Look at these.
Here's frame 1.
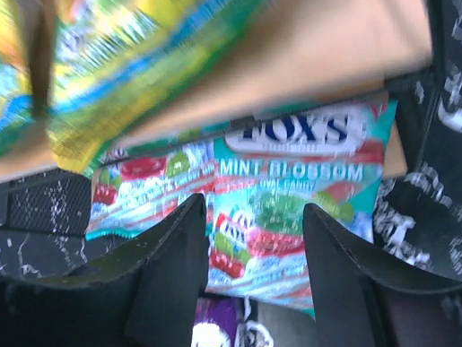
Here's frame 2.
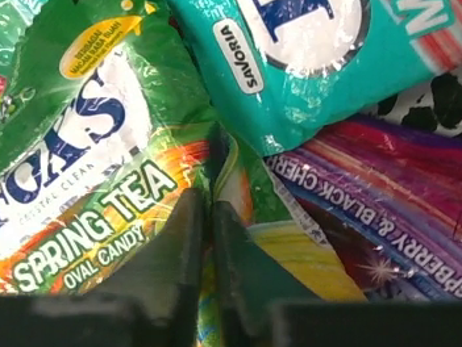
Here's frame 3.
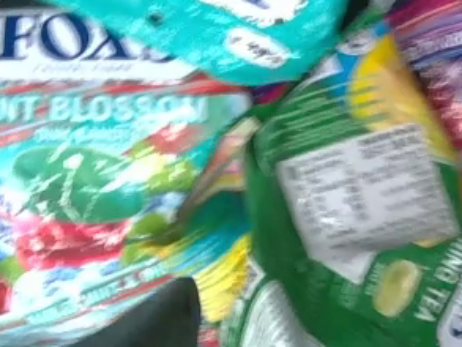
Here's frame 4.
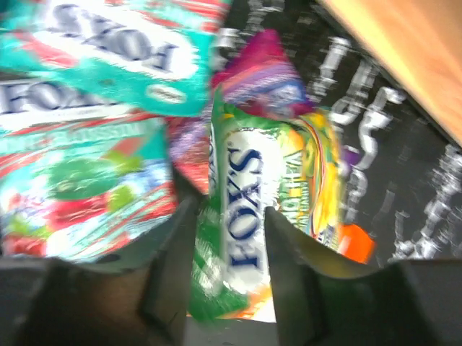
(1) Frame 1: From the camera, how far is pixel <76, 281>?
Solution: It's 0.072 m away.
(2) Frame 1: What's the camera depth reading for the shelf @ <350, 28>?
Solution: It's roughly 0.115 m from the lens.
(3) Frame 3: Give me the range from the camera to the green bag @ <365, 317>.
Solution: 0.191 m.
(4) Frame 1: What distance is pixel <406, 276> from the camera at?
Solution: 0.071 m, roughly.
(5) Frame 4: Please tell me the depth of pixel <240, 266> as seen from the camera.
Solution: Roughly 0.159 m from the viewpoint.
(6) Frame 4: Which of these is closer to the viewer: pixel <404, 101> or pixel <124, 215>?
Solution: Should be pixel <124, 215>.
